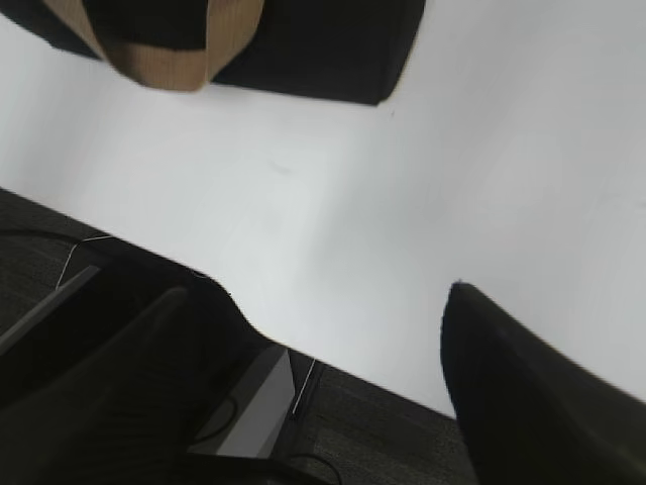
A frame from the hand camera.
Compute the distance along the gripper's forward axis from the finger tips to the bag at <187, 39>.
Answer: About 19.2cm, forward only.
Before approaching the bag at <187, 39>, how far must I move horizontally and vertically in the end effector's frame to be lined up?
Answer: The sideways and vertical offset from the gripper's axis to the bag at <187, 39> is 6.9cm to the left and 5.2cm up.
